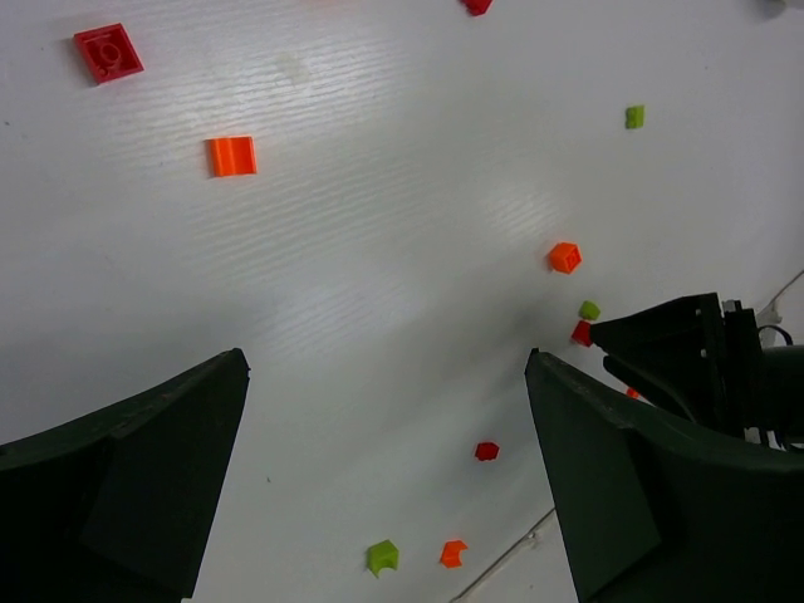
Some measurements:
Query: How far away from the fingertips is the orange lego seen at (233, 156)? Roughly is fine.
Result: 0.12 m.
